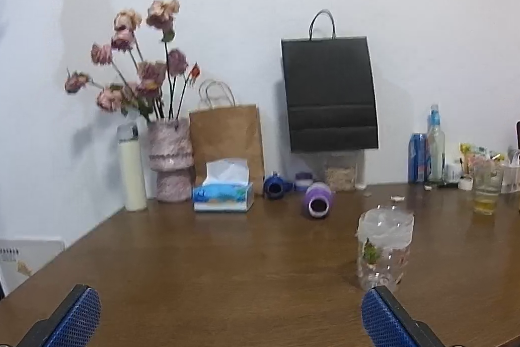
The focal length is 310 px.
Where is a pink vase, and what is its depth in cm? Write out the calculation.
Pixel: (169, 154)
Edge pixels: (149, 161), (193, 160)
Size in the image = √((193 − 149)² + (161 − 160)²) = 44 px
Real size ≈ 12.5 cm
Depth = focal length × real size ÷ size in the image = 310 × 12.5 ÷ 44 = 88.1 cm
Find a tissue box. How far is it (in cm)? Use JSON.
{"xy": [208, 196], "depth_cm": 74.0}
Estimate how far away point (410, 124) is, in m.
0.898
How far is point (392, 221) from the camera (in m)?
0.325
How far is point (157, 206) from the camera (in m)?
0.852
